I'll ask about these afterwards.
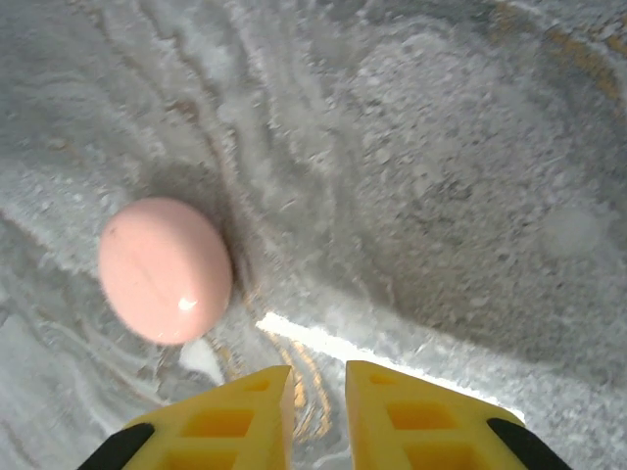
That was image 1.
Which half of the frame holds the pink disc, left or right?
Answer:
left
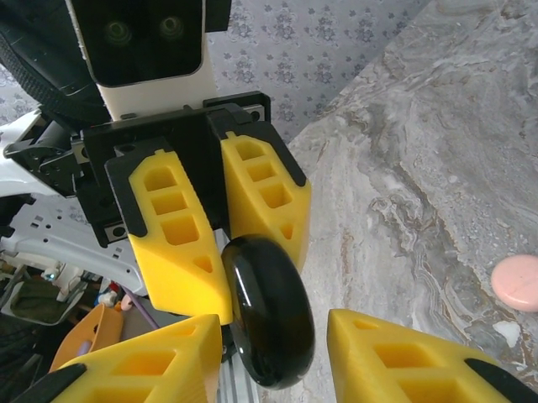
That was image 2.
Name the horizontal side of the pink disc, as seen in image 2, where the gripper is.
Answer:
left
